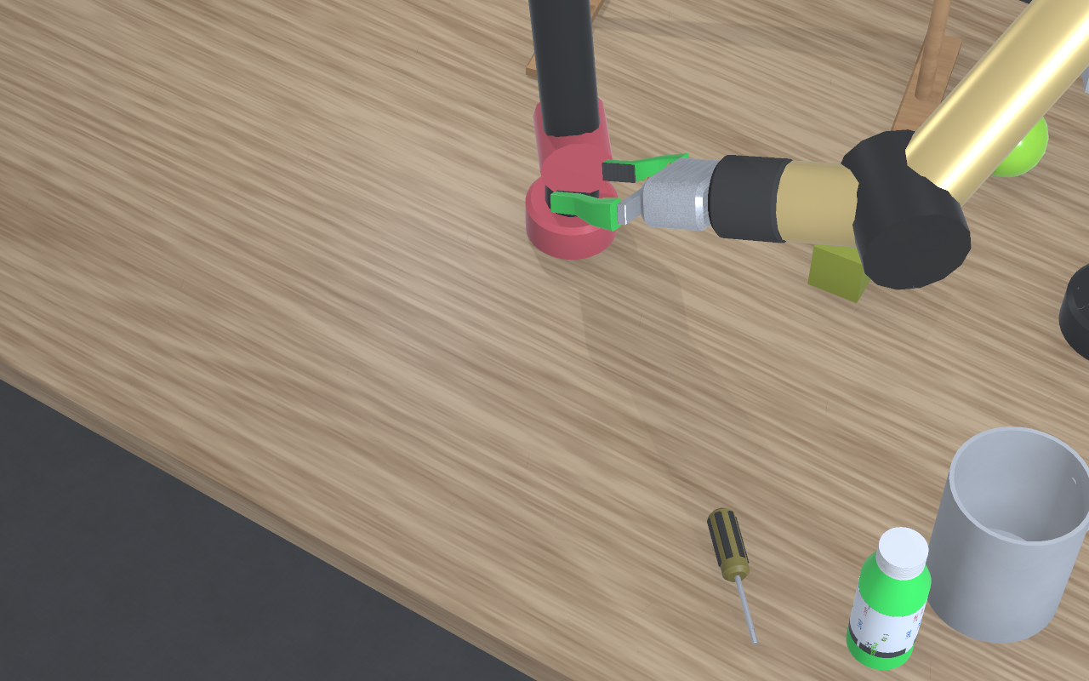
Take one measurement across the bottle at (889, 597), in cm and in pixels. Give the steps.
True size ≈ 4.2 cm
Edge pixels: (857, 589), (924, 606)
Size in the image = √((924 - 857)² + (606 - 589)²) = 69 px
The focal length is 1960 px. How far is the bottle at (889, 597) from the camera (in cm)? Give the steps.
Distance = focal length · true size / size in the image = 1960 · 4.2 / 69 = 119.3 cm
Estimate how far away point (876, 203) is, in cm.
113.1
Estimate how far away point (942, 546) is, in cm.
124.3
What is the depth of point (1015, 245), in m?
1.495
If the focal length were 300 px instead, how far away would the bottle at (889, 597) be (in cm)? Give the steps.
Distance = focal length · true size / size in the image = 300 · 4.2 / 69 = 18.3 cm
